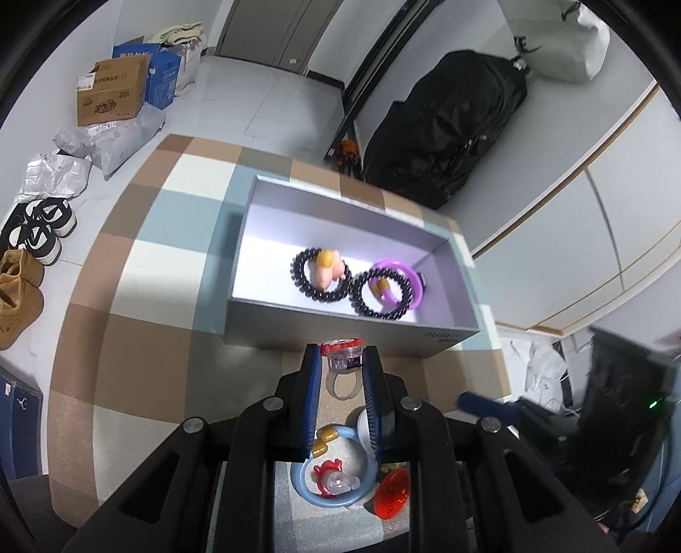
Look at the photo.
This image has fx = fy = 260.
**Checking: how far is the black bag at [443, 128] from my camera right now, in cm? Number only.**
38.8

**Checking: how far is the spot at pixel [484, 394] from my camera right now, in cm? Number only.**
23.6

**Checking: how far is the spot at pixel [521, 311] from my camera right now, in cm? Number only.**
78.8

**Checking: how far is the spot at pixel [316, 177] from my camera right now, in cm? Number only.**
29.0

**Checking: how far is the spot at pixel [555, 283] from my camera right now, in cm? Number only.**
61.3

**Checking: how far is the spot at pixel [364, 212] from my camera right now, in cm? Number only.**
19.5

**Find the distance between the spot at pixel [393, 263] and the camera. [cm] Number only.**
24.7

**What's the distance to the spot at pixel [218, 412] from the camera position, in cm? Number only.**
13.2

